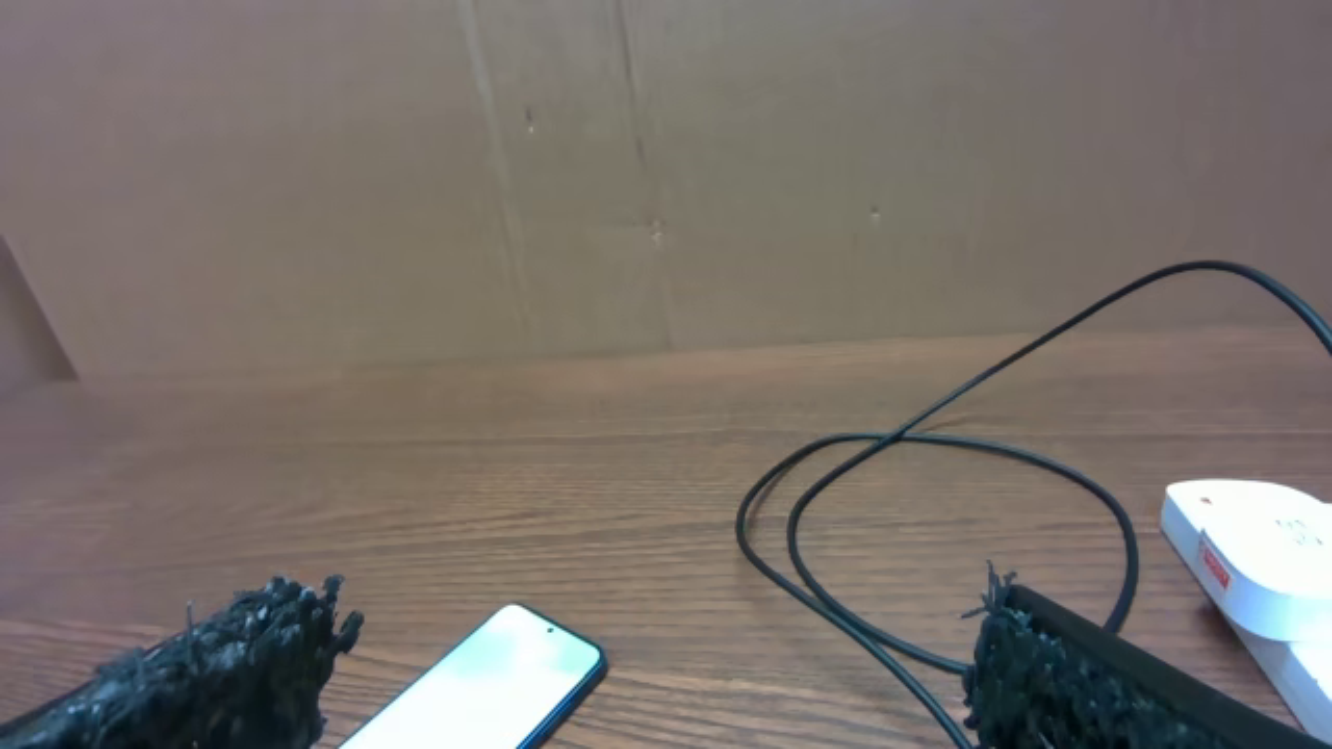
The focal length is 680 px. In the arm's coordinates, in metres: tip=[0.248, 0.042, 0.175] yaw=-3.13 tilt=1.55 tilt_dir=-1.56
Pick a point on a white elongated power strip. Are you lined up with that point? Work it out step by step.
White elongated power strip: pixel (1245, 529)
Where the gripper would land, going straight down: below the image
Offset right in the image ≈ 0.233 m
Offset up in the image ≈ 0.163 m
Image right, in the arm's axes = (cos(yaw), sin(yaw)) = (cos(-3.13), sin(-3.13)) = (-1.000, -0.012)
Image up, in the arm's axes = (-sin(yaw), cos(yaw)) = (0.012, -1.000)
Move = offset right × image right + offset up × image up = 0.233 × (-1.000, -0.012) + 0.163 × (0.012, -1.000) = (-0.231, -0.166) m
Goal = tip + move = (0.248, 0.042) + (-0.231, -0.166) = (0.017, -0.124) m
Distance to move = √((-0.231)² + (-0.166)²) = 0.284 m
Lined up (within 0.02 m)? 0.284 ≥ 0.02, so no
